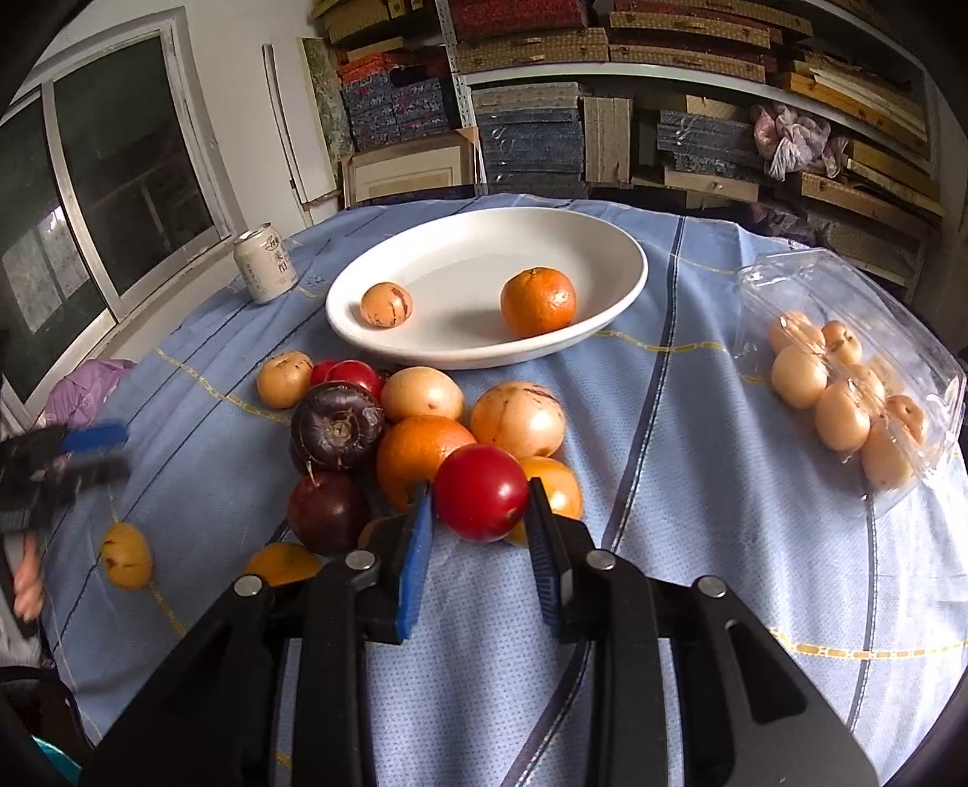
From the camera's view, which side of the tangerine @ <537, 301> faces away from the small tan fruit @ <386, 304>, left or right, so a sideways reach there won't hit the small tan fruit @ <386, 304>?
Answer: Right.
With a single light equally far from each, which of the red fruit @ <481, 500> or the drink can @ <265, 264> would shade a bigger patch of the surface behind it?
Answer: The drink can.
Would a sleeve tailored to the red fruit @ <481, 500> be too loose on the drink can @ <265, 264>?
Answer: No.
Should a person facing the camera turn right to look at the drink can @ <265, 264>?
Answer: Yes.
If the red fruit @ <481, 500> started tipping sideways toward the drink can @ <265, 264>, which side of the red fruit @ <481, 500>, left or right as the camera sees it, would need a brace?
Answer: Left.
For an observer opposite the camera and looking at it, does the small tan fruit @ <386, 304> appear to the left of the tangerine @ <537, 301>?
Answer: No.
